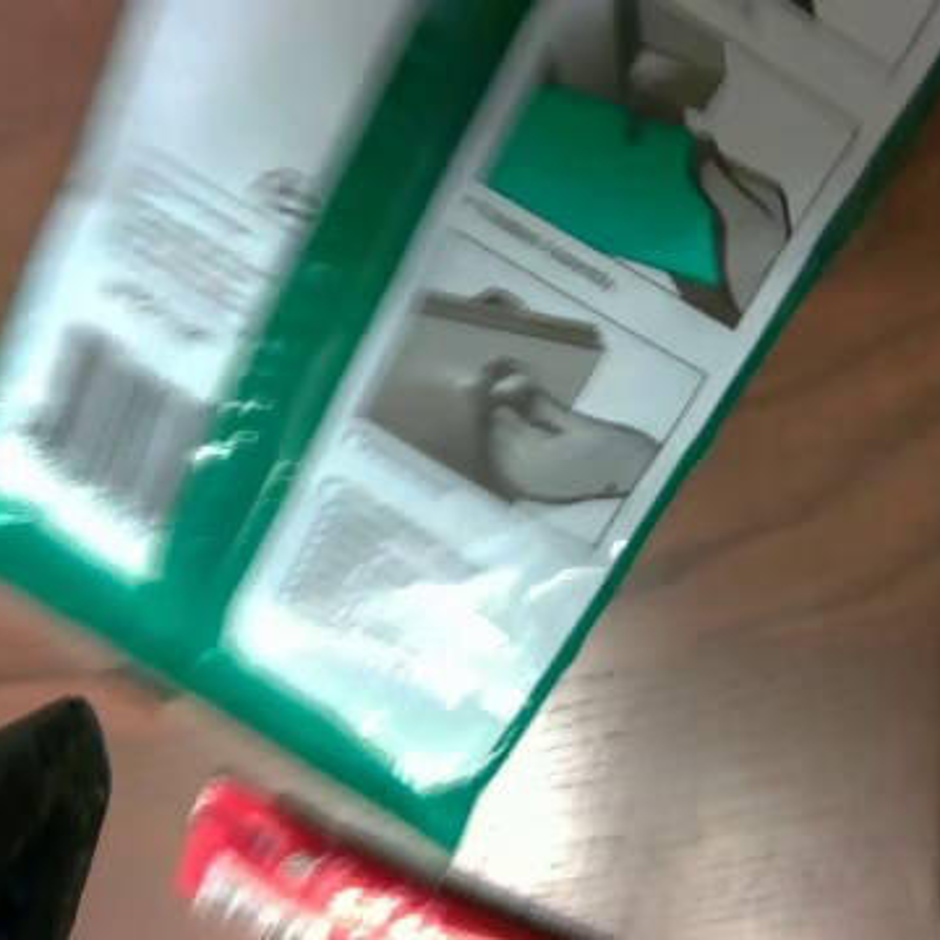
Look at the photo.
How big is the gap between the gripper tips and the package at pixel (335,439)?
8.5 centimeters
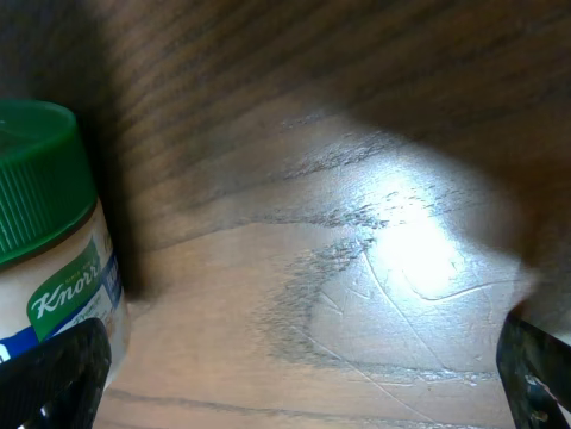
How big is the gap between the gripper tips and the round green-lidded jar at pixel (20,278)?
6.6 centimeters
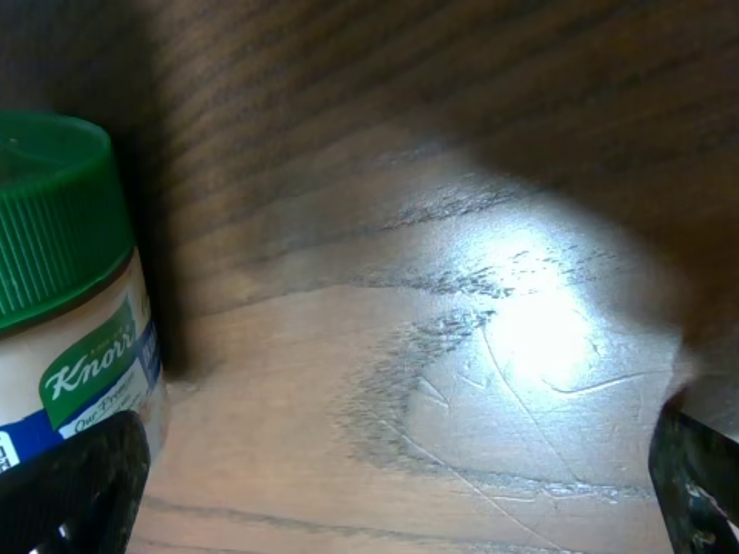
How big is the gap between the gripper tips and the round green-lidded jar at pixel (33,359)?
6.5 centimeters
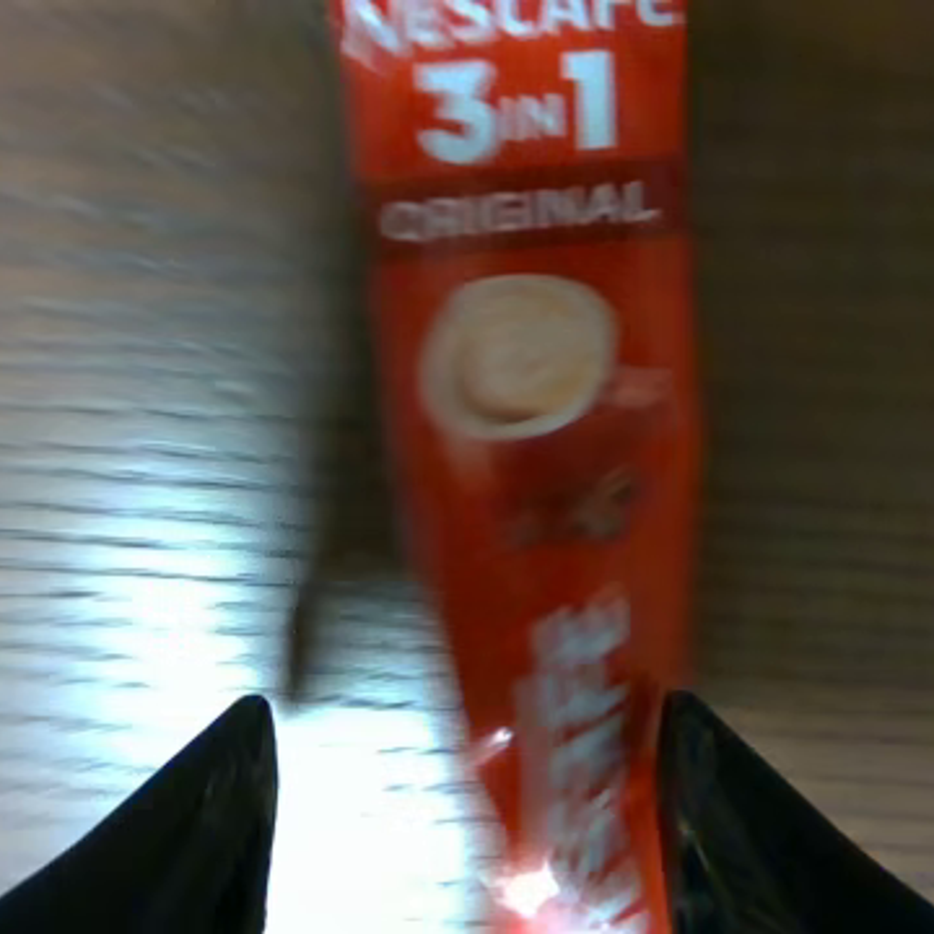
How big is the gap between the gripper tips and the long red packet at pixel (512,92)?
7.1 centimeters
